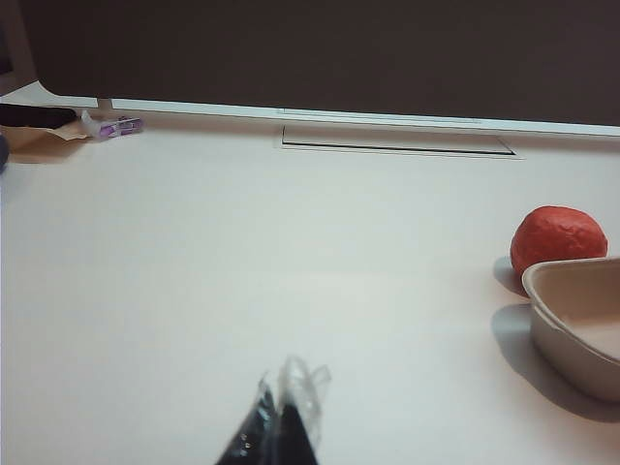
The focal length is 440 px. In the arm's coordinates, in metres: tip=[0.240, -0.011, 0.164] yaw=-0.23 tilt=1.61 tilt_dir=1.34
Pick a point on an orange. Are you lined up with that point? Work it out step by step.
Orange: pixel (559, 240)
Going straight down, the gripper lands: below the image
Error right in the image ≈ 0.207 m
Error up in the image ≈ 0.253 m
Image right, in the arm's axes = (cos(yaw), sin(yaw)) = (cos(-0.23), sin(-0.23)) = (0.974, -0.228)
Image up, in the arm's axes = (-sin(yaw), cos(yaw)) = (0.228, 0.974)
Move = error right × image right + error up × image up = 0.207 × (0.974, -0.228) + 0.253 × (0.228, 0.974) = (0.259, 0.199) m
New position = tip + move = (0.240, -0.011) + (0.259, 0.199) = (0.499, 0.188) m
Distance to move = √(0.259² + 0.199²) = 0.327 m
Lined up (within 0.02 m)? 0.327 ≥ 0.02, so no
